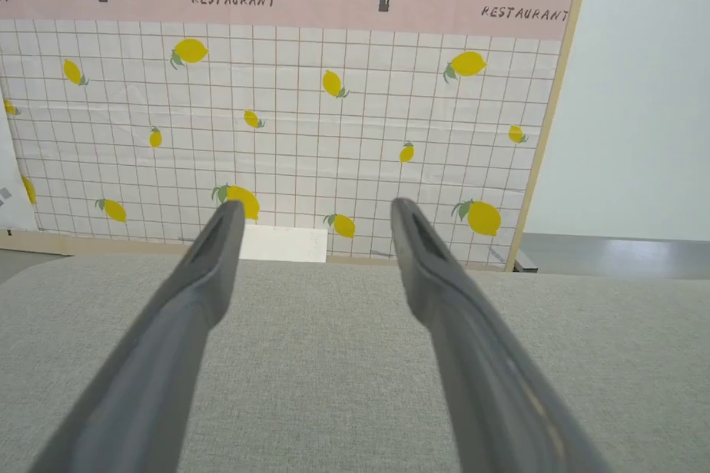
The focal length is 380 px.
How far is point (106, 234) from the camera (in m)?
0.99
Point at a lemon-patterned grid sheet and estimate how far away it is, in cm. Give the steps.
Pixel: (306, 122)
Opposite edges: (10, 121), (533, 154)
Size in the image = √((533 - 10)² + (154 - 121)²) = 524 px
True size ≈ 122.3 cm
Distance = focal length · true size / size in the image = 380 · 122.3 / 524 = 88.7 cm
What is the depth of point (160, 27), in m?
0.78
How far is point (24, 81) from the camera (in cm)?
84.9
